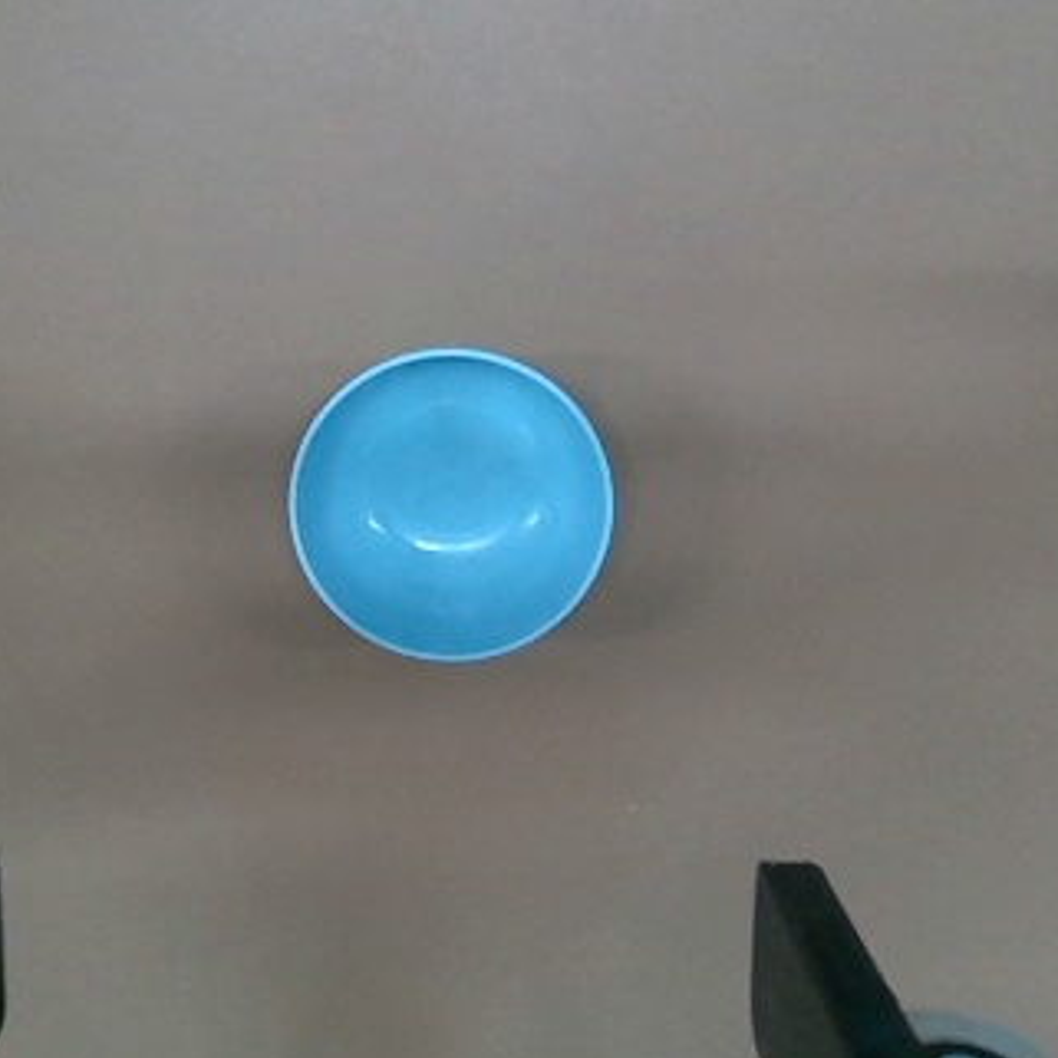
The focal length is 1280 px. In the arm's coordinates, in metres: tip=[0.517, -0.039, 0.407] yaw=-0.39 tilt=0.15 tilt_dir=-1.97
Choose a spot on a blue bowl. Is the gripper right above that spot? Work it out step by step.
Blue bowl: pixel (449, 499)
Where the gripper would land: (442, 330)
Error right in the picture ~ 0.002 m
Error up in the picture ~ -0.076 m
Picture right, in the arm's axes = (cos(yaw), sin(yaw)) = (cos(-0.39), sin(-0.39)) = (0.925, -0.380)
Picture up, in the arm's axes = (-sin(yaw), cos(yaw)) = (0.380, 0.925)
Move = error right * picture right + error up * picture up = 0.002 * (0.925, -0.380) + (-0.076) * (0.380, 0.925) = (-0.027, -0.071) m
Goal = tip + move = (0.517, -0.039) + (-0.027, -0.071) = (0.490, -0.110) m
Length of the move = sqrt((-0.027)**2 + (-0.071)**2) = 0.076 m
Lined up (within 0.02 m)? 0.076 >= 0.02, so no
